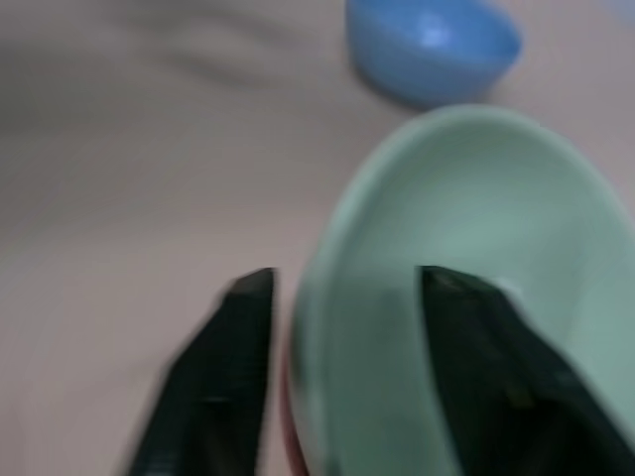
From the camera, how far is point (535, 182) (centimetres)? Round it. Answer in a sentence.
The depth of point (535, 182) is 13 cm.
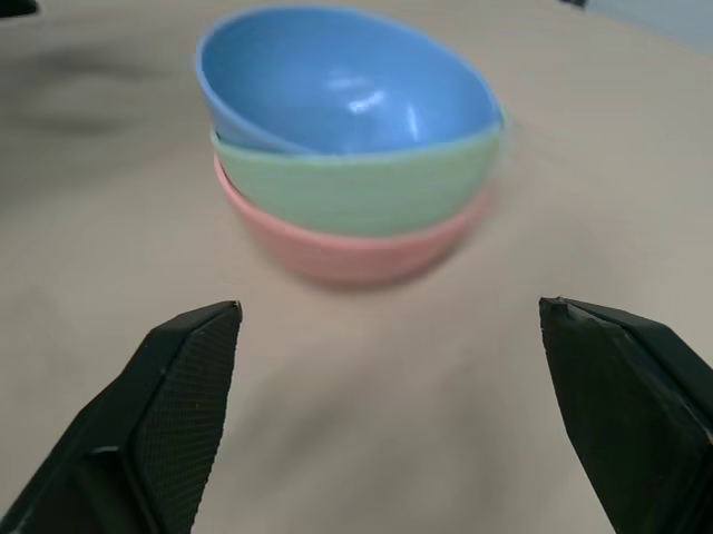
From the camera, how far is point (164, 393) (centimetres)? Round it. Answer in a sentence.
The depth of point (164, 393) is 6 cm.
